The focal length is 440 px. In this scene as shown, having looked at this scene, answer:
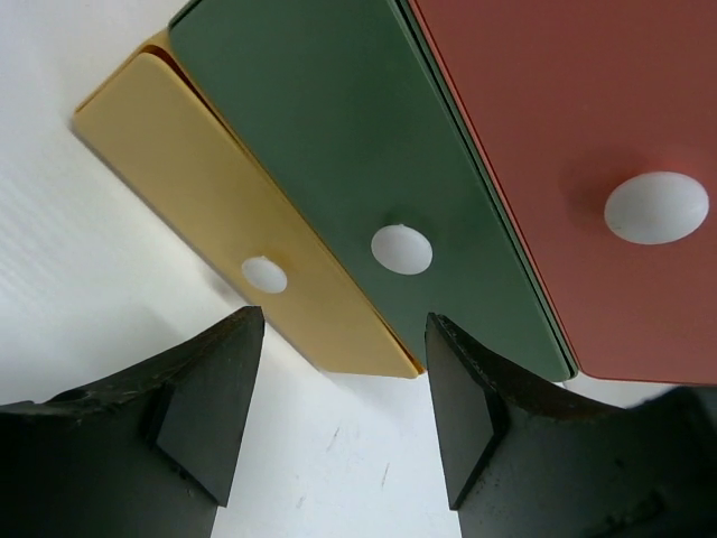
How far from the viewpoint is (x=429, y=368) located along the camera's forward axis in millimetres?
136

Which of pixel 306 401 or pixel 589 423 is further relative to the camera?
pixel 306 401

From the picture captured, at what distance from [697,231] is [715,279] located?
0.020 meters

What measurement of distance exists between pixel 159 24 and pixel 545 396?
0.785 ft

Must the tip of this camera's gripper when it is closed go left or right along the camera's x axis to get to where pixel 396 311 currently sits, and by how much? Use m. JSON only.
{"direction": "right", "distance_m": 0.022}

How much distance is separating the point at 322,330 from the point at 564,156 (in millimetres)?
146

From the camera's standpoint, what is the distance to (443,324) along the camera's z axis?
0.424 feet

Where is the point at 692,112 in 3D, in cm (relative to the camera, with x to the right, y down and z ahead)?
(7.3, -3.5, 9.5)

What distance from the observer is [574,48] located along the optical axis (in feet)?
0.306

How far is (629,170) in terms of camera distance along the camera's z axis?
0.108 m

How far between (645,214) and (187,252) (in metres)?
0.187

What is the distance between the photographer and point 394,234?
5.83 inches

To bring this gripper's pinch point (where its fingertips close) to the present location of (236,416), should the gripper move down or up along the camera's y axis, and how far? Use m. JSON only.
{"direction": "down", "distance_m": 0.023}

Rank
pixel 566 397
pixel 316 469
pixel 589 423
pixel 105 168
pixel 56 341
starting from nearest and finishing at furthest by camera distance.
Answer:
pixel 589 423, pixel 566 397, pixel 56 341, pixel 105 168, pixel 316 469

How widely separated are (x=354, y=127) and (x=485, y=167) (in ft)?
0.128

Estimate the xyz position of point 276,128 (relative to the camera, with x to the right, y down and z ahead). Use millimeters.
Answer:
(-26, -46, 138)

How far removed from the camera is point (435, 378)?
0.127m

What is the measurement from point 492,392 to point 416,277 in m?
0.089

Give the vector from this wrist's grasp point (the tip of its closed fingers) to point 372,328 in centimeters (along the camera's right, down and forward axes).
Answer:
(1.3, 0.9, 5.7)

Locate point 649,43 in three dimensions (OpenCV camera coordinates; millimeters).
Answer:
(59, -47, 89)

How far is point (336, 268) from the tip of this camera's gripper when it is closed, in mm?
37

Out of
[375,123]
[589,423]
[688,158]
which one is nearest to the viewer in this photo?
[589,423]

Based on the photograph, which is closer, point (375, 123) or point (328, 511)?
point (375, 123)

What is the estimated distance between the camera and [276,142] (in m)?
0.143

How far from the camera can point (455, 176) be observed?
0.128m

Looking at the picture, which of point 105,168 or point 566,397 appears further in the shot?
point 105,168

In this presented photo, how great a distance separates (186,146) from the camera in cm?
15.8
